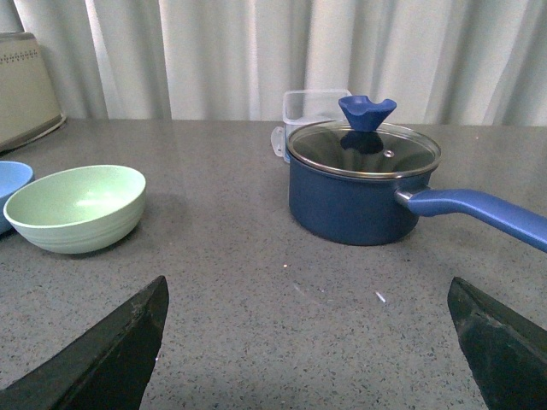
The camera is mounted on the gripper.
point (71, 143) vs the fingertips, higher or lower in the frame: Higher.
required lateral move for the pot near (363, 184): Right.
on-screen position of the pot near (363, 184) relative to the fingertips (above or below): Above.
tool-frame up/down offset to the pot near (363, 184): 7 centimeters down.
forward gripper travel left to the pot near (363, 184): 22 centimeters.
